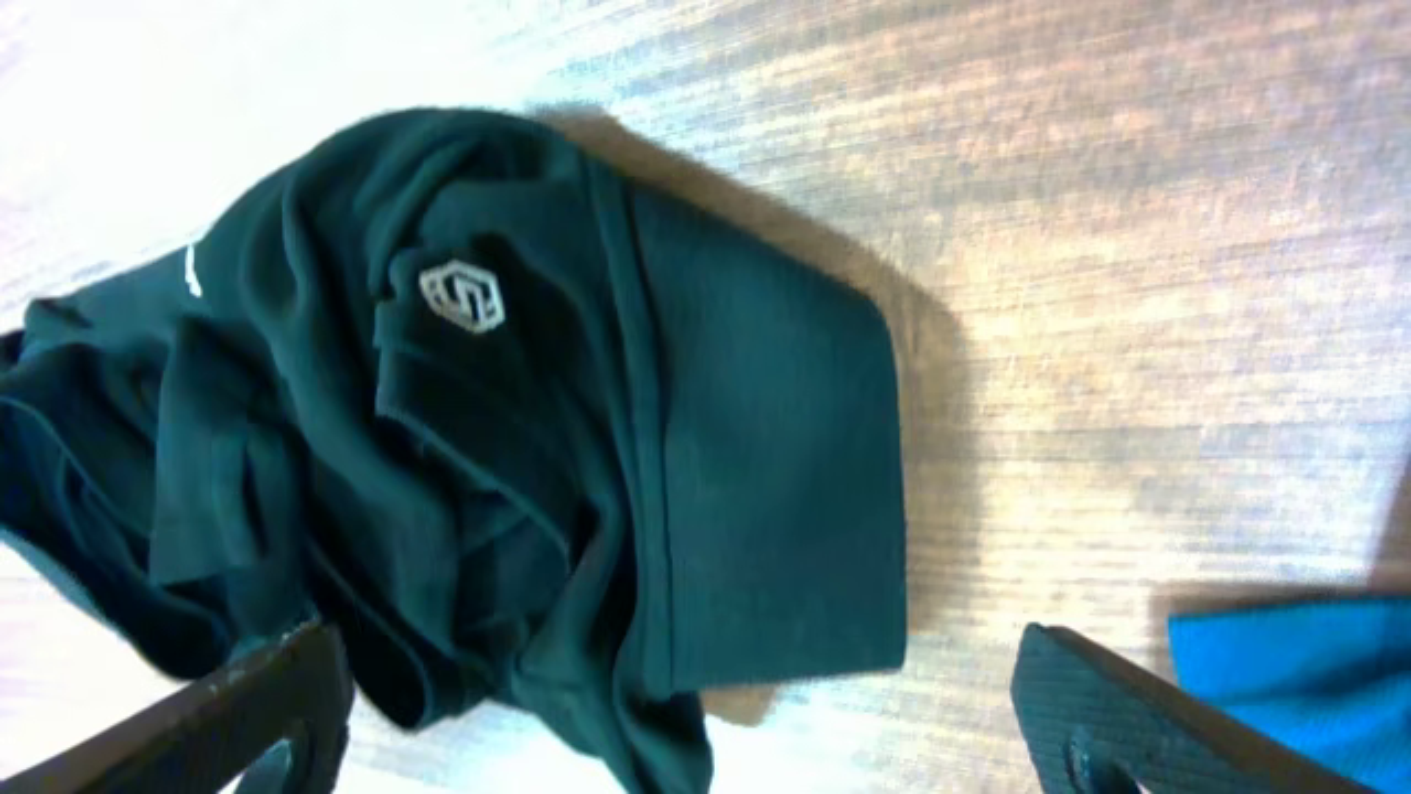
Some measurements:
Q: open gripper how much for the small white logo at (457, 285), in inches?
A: Approximately 0.8 in
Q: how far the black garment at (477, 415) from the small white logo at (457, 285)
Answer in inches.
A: Approximately 1.2 in
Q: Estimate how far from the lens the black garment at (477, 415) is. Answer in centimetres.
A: Approximately 15.9 cm
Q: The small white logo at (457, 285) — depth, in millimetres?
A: Approximately 164 mm
